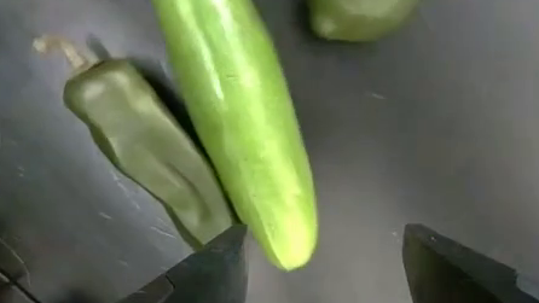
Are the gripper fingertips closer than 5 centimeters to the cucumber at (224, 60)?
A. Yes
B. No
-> B
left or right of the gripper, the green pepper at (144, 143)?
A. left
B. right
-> A
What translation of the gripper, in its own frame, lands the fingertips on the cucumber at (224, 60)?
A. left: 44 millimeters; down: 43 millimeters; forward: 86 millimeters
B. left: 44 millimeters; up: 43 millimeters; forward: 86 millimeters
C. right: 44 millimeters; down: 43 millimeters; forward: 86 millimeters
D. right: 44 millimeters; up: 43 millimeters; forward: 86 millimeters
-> B
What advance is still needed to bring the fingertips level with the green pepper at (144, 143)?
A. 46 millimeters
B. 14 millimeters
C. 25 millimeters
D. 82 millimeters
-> D
